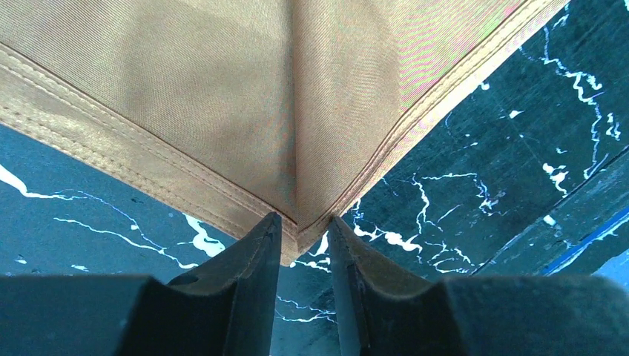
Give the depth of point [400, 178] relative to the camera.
17.7 cm
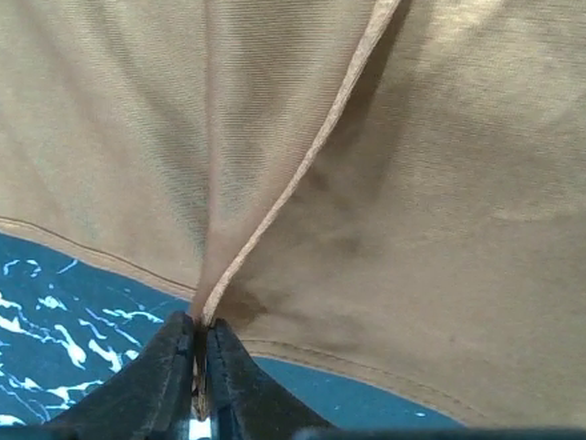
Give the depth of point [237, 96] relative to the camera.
14.4 cm
